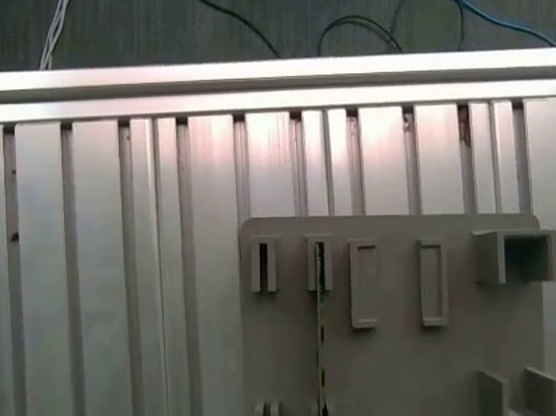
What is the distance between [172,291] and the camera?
0.365m

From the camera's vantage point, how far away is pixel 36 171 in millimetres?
378

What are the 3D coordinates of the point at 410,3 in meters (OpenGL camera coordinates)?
(0.312, 0.480, -1.265)

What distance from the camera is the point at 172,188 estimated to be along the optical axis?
37.4cm

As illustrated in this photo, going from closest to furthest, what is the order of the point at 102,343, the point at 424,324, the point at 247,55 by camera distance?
the point at 424,324 → the point at 102,343 → the point at 247,55

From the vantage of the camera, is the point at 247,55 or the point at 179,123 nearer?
the point at 179,123

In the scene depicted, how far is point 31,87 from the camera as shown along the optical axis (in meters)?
0.379

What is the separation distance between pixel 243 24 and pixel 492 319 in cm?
106.8

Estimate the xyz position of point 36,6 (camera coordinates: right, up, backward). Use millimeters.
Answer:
(-558, 466, -1295)

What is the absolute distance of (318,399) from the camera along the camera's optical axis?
34.1 cm

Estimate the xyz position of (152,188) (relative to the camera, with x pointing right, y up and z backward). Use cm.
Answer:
(-8.6, 1.3, -37.5)

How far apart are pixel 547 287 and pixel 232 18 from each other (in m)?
1.077

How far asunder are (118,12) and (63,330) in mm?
1085

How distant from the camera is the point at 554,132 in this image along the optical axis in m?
0.371

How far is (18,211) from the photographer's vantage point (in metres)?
0.375

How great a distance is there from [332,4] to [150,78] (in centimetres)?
99.0

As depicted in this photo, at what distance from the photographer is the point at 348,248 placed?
34.9 centimetres

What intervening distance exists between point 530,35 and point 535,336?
3.702 ft

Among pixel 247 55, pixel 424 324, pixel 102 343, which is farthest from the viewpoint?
pixel 247 55

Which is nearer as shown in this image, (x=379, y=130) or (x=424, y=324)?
(x=424, y=324)

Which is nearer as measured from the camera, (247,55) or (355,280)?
(355,280)

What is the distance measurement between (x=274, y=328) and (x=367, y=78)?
18.7cm

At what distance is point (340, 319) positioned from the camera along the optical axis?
1.154 ft
